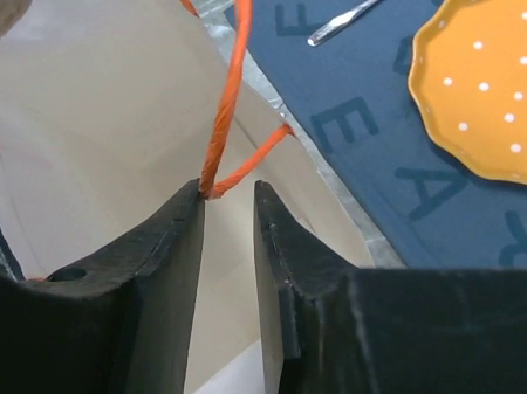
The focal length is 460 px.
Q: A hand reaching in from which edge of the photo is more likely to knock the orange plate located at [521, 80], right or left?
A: right
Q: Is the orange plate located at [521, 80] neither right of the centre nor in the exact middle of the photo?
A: no
